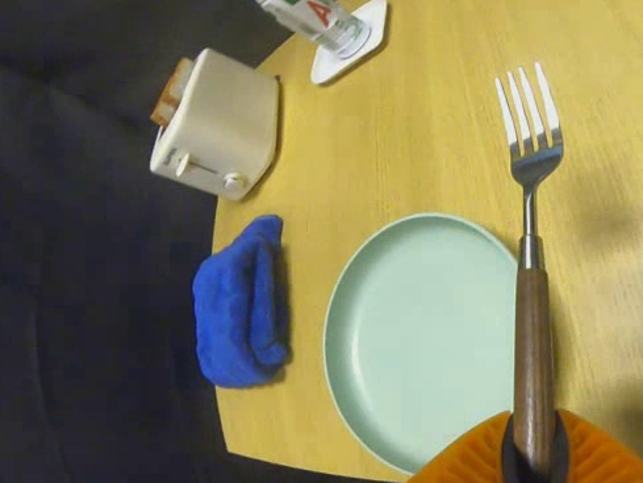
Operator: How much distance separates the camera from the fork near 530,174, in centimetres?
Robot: 14.8
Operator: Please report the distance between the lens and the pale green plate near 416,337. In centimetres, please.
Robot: 30.7
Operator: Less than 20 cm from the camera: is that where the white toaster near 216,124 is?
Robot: No
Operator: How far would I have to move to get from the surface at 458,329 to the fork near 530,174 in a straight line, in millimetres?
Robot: 163
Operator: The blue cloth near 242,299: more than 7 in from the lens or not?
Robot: Yes
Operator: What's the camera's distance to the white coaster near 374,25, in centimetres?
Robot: 50.2
